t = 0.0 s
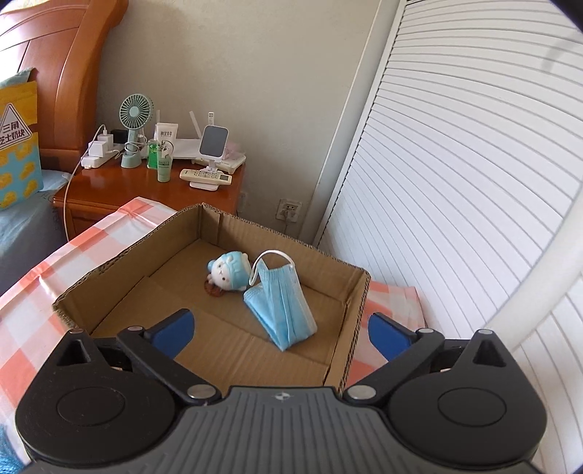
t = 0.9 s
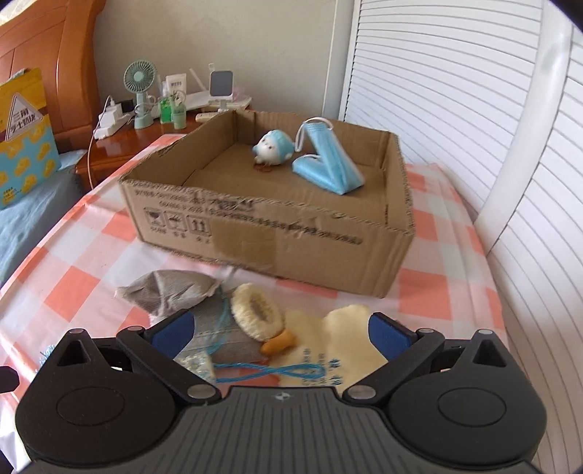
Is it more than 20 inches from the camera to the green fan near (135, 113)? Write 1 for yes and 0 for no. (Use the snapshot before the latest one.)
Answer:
1
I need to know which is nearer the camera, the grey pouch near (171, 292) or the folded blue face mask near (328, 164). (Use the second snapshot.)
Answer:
The grey pouch is closest.
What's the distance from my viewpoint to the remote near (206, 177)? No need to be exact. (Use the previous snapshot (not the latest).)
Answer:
Depth: 26 inches.
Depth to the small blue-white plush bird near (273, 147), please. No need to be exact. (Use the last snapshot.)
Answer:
It's roughly 13 inches from the lens.
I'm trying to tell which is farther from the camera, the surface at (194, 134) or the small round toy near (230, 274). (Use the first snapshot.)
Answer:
Probably the surface at (194, 134).
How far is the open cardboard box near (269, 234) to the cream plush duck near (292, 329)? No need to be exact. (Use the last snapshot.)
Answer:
~3 inches
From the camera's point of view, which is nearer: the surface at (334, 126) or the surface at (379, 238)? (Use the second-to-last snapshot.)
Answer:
I'd say the surface at (379, 238).
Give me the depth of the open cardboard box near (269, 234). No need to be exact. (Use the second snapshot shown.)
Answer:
Close to 8 inches.
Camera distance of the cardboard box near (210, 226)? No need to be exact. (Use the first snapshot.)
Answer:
Looks like 15 inches.
